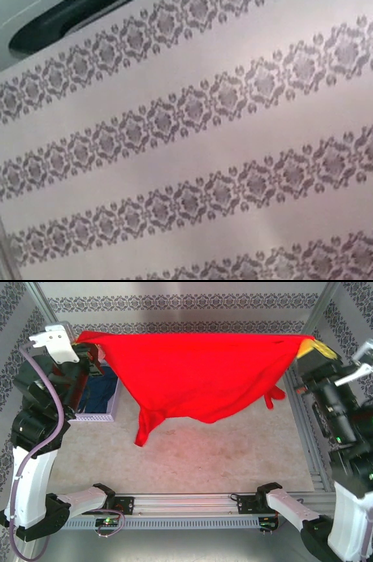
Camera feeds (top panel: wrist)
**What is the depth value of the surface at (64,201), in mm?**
~935 mm.

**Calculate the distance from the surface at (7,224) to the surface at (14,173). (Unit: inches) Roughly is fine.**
~4 in.

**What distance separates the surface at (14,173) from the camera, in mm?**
~983 mm.

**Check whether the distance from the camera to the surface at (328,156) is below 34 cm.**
No.

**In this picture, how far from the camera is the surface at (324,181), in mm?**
~695 mm.

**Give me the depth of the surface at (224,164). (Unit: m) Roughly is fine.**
~0.77 m.

